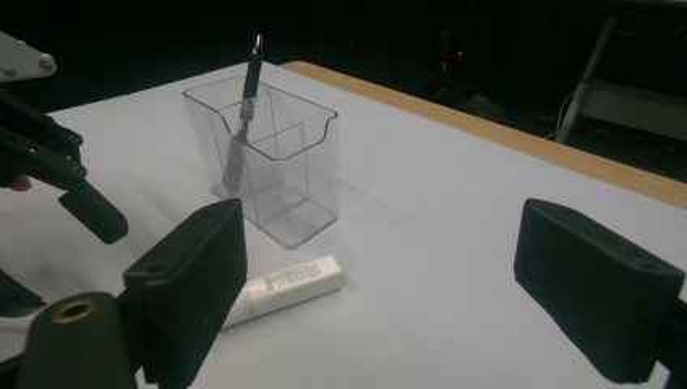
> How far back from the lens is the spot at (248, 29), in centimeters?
~112.3 centimeters.
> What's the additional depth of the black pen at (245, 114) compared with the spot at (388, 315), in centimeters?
~5.7 centimeters.
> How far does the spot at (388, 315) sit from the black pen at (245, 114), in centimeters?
~19.8 centimeters.
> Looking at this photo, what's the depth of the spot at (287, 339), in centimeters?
~22.6 centimeters.
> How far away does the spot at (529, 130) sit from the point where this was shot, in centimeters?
~175.5 centimeters.
